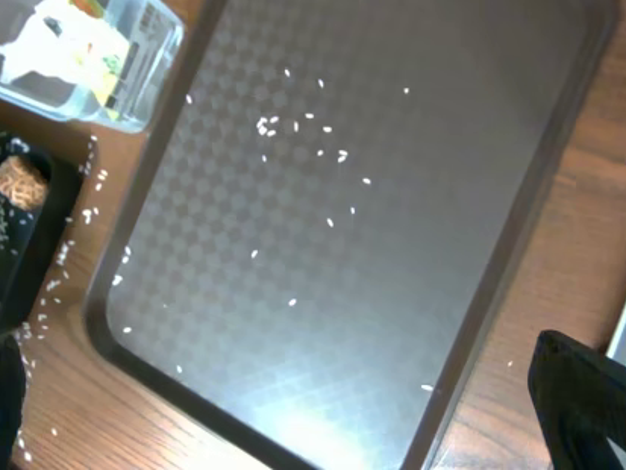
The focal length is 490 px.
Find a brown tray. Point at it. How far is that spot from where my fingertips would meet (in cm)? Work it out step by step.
Where the fingertips would meet: at (279, 375), depth ≈ 9.5 cm
Brown tray: at (422, 35), depth ≈ 36.4 cm
Forward = object depth − fingertip depth = 36.4 − 9.5 = 26.9 cm
Right of the fingertips ≈ 10.5 cm
Down from the fingertips ≈ -15.2 cm
Straight-line distance = √(forward² + right² + down²) = √(26.9² + 10.5² + (-15.2)²) = 32.6 cm
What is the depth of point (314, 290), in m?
0.37
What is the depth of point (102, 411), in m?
0.42
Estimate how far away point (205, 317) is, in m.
0.40
